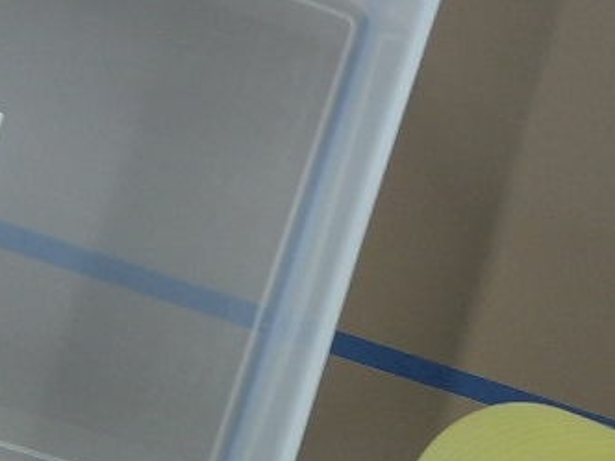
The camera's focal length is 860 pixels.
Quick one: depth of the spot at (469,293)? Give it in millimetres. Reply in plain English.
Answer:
The z-distance from the camera to the spot at (469,293) is 366 millimetres.
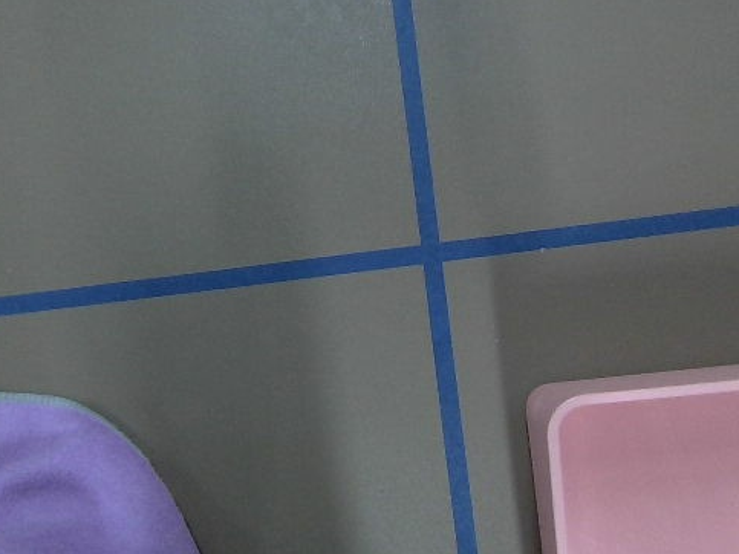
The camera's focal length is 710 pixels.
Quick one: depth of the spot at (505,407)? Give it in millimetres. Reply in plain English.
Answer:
The z-distance from the camera to the spot at (505,407) is 360 millimetres.
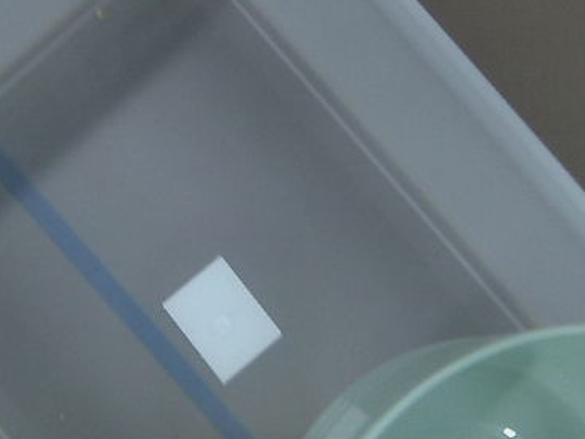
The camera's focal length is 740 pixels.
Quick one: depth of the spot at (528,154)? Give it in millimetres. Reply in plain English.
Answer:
The z-distance from the camera to the spot at (528,154) is 260 millimetres.
